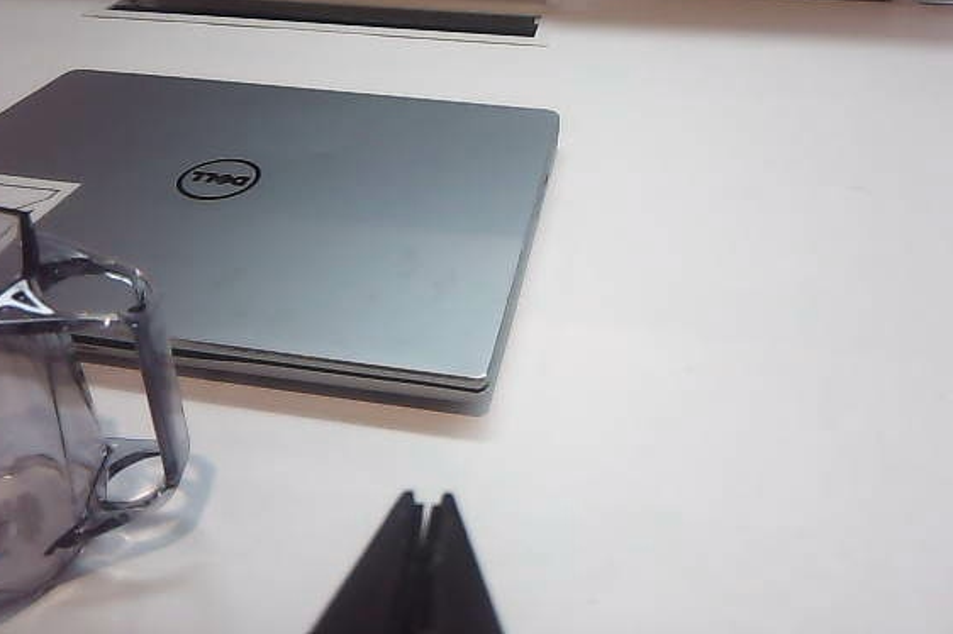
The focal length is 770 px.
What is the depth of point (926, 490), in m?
0.264
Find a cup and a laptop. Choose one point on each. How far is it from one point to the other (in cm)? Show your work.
Cup: pixel (27, 465), depth ≈ 21.3 cm
Laptop: pixel (339, 228), depth ≈ 35.8 cm
Offset across the image ≈ 8.5 cm
Depth offset = 35.8 − 21.3 = 14.5 cm
Total distance = √(offset across the image² + depth offset²) = √(8.5² + 14.5²) = 16.8 cm
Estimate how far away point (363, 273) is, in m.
0.329
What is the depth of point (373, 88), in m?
0.537
